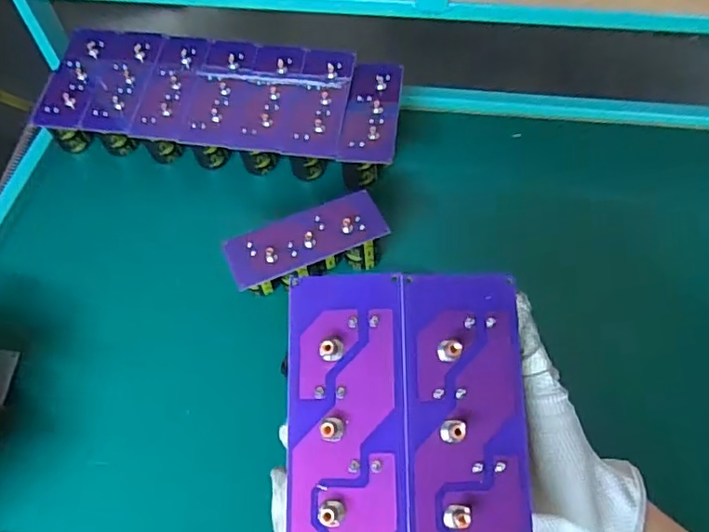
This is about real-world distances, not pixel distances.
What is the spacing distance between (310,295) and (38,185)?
463 mm

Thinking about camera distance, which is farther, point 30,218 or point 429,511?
point 30,218

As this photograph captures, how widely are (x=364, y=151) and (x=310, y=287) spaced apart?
1.025 feet

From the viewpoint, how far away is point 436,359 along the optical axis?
0.26 metres

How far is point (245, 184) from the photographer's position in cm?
64.0

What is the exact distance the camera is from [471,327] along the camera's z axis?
267mm

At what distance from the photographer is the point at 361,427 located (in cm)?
25.9

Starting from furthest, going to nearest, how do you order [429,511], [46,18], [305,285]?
1. [46,18]
2. [305,285]
3. [429,511]

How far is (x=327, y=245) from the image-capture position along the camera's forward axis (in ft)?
1.66

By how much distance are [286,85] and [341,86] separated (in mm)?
59

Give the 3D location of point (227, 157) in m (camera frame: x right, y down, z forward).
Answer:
(-0.139, -0.118, 0.630)

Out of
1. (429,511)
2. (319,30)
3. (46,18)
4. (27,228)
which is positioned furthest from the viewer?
(319,30)

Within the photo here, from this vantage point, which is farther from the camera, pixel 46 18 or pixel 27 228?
pixel 46 18

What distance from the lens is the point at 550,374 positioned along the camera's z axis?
277 millimetres

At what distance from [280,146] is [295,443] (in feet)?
1.23

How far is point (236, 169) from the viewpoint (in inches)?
25.23

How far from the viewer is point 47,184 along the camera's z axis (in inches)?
23.91

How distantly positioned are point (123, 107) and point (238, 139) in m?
0.14

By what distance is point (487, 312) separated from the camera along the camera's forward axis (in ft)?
0.88

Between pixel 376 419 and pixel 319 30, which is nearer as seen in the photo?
pixel 376 419

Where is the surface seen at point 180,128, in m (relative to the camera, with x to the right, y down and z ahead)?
(-0.178, -0.141, 0.593)

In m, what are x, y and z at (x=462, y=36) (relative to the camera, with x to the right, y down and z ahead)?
(0.295, -0.625, 1.574)

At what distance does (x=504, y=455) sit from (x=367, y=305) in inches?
3.54
